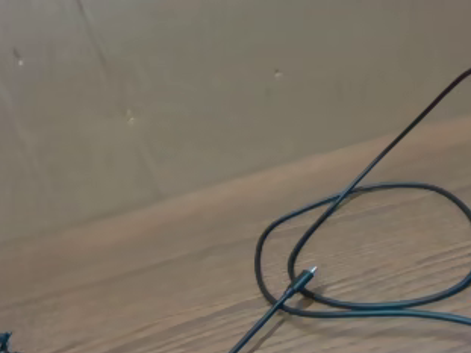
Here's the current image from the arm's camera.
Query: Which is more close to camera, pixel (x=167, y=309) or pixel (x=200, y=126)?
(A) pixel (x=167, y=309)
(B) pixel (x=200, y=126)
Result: A
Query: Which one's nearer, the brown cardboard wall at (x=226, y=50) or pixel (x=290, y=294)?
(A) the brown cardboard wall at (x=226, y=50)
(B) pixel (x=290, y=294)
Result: B
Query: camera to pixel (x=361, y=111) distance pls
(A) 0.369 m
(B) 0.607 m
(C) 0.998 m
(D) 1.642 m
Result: B
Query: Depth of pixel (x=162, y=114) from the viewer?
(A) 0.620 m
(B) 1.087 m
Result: A
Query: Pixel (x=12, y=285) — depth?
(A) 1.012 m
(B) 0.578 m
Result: B
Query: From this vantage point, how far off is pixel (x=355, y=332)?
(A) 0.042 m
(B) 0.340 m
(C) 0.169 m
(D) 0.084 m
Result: B
